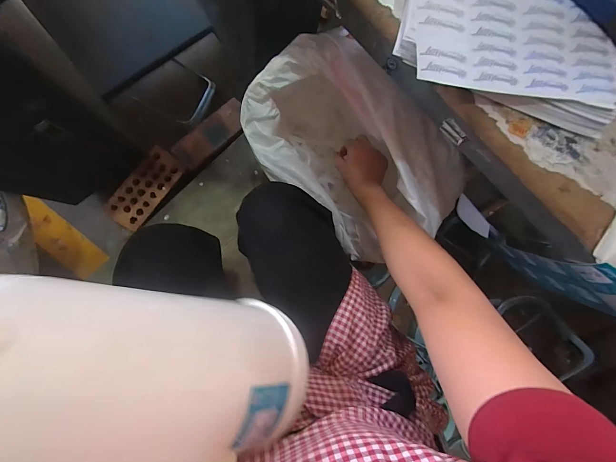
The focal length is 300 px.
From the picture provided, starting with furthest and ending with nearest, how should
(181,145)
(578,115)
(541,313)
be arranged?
(541,313) > (181,145) > (578,115)

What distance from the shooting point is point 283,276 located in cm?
38.9

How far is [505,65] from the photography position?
0.974 feet

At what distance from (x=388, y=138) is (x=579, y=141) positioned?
0.687 ft

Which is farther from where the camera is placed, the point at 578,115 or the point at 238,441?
the point at 578,115

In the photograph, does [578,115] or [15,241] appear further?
[15,241]

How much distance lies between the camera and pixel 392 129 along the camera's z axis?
0.433 meters

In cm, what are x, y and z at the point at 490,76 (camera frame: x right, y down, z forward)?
(17.8, -15.0, 29.3)

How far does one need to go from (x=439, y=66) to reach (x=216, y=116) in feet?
2.220

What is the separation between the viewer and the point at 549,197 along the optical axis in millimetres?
310

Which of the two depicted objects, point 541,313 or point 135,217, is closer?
point 135,217

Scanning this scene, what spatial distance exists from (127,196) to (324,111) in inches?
23.01

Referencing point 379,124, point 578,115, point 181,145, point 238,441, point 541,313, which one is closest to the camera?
point 238,441

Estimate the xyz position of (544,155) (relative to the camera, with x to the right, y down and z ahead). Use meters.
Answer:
(0.250, -0.080, 0.318)

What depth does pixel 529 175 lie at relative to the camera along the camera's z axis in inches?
12.29

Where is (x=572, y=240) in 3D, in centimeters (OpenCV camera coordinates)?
(28.8, 1.1, 32.7)

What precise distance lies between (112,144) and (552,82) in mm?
981

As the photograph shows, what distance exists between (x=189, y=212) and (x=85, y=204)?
34.0 cm

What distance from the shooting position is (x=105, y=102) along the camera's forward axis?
2.603ft

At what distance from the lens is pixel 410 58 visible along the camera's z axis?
0.288 metres

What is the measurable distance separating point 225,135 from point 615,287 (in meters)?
0.820

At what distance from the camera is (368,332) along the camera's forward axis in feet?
1.337

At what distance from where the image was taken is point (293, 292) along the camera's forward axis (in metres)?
0.390
